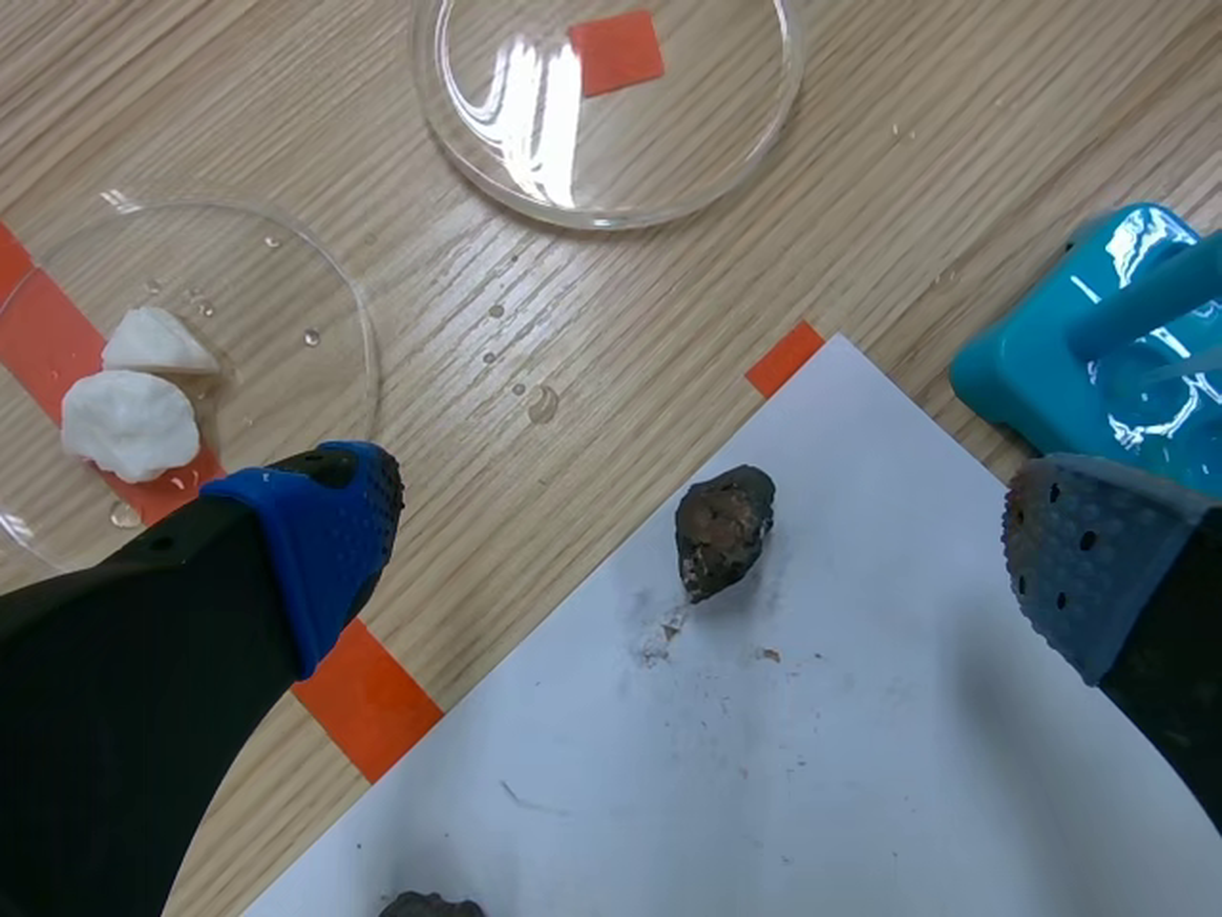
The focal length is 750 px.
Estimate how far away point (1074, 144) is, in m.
0.178
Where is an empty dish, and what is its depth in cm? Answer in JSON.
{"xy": [604, 94], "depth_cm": 17.9}
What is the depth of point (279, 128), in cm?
17.8
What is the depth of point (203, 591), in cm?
7.6
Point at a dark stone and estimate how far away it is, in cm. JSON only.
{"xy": [728, 532], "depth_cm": 14.0}
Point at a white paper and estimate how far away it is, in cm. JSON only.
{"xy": [858, 765], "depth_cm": 15.2}
